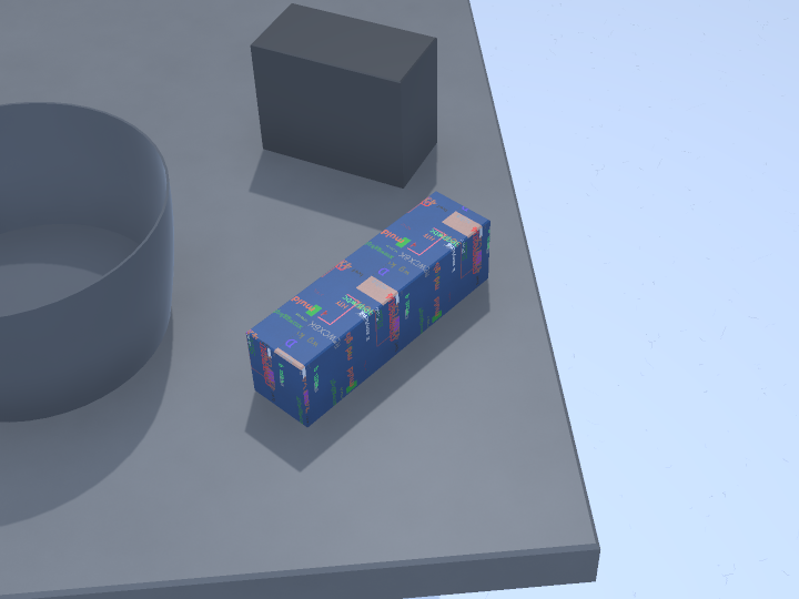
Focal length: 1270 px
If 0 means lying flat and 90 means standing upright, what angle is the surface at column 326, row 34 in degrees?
0 deg
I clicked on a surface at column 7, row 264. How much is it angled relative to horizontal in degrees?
0 deg
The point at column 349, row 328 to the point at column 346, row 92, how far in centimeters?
17.2cm
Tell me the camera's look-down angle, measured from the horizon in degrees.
44 deg
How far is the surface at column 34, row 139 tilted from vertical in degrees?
5 deg
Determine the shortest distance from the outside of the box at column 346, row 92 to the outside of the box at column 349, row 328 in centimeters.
5.6cm
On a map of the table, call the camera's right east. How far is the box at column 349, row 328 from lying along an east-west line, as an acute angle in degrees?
48 deg
